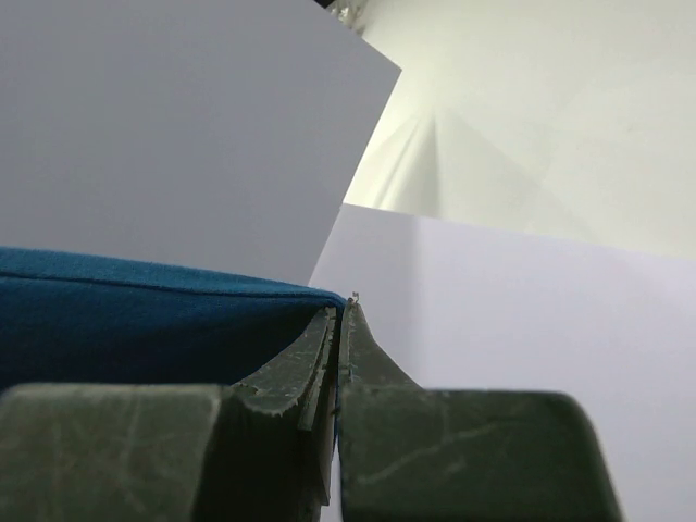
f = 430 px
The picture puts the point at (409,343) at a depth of 61.2 cm.
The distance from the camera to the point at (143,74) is 70.3 cm.
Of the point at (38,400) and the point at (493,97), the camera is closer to the point at (38,400).
